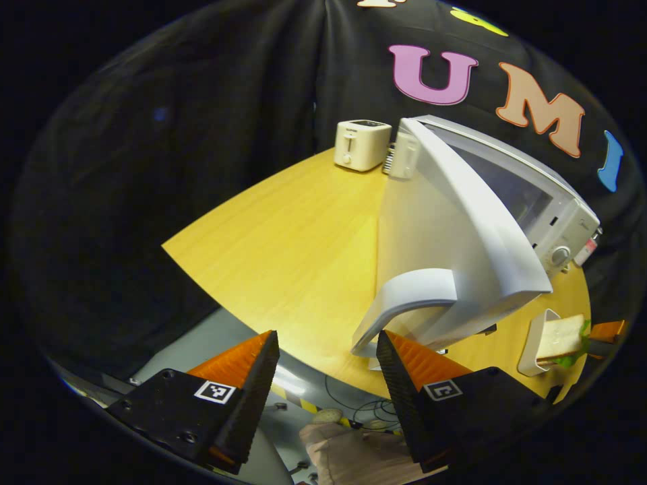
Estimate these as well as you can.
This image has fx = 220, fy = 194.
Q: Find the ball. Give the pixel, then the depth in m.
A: There isn't a ball in this view.
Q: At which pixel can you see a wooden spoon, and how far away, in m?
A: I'd need a view that shows the wooden spoon, and this one doesn't.
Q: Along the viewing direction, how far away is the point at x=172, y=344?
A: 0.802 m
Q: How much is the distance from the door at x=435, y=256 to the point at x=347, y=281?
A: 0.208 m
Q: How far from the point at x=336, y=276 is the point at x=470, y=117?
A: 0.713 m
